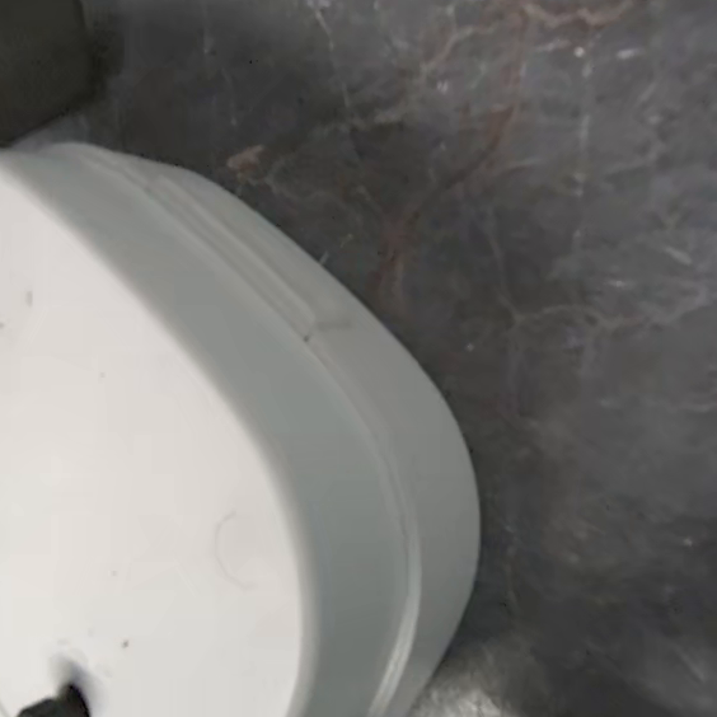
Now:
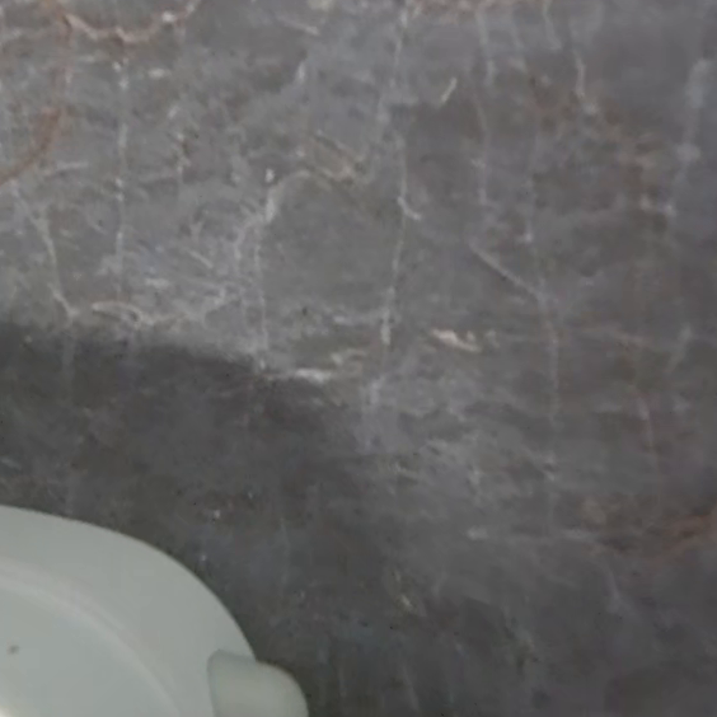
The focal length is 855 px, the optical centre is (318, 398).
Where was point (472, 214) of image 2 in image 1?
out of view
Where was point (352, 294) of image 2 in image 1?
out of view
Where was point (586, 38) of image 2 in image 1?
out of view
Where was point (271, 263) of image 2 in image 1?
out of view
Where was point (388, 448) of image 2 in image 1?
out of view
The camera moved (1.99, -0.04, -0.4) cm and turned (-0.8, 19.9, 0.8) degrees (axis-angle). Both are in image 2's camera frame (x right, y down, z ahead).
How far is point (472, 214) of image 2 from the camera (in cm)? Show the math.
Same point in image 1: out of view, so can't triangulate
Depth by eye ≈ 9.9 cm
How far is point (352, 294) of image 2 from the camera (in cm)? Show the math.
Same point in image 1: out of view, so can't triangulate
Depth by eye ≈ 10.4 cm
